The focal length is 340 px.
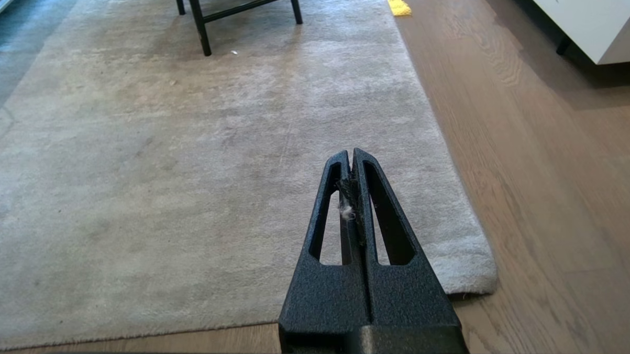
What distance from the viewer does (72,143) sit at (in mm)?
1047

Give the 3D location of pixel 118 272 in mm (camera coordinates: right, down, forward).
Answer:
(-456, 222, 785)

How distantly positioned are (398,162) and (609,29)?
69.3cm

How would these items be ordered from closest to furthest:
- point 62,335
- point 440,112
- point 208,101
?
1. point 62,335
2. point 440,112
3. point 208,101

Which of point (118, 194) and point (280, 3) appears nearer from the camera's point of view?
point (118, 194)

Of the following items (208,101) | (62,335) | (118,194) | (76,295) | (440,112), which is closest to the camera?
(62,335)

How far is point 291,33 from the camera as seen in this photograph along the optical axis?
134.8 centimetres

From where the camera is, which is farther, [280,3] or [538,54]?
[280,3]

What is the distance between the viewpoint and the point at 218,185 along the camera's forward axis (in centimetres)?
91.4

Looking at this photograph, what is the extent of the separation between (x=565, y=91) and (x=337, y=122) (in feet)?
2.453

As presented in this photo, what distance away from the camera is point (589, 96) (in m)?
1.043

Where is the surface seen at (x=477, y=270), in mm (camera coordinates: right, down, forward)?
(337, 195, 686)

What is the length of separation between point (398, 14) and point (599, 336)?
1.273 meters

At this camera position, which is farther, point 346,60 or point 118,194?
point 346,60

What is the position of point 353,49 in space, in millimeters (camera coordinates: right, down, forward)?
(143, -475, 1257)

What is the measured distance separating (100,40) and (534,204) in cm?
166.9

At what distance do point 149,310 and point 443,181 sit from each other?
2.488 feet

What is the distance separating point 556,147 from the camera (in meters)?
0.926

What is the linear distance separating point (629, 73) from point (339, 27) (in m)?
1.020

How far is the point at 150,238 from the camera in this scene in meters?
0.834

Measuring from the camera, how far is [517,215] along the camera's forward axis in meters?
0.806

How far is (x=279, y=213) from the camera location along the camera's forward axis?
84.9 cm

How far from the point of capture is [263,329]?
69.1 centimetres
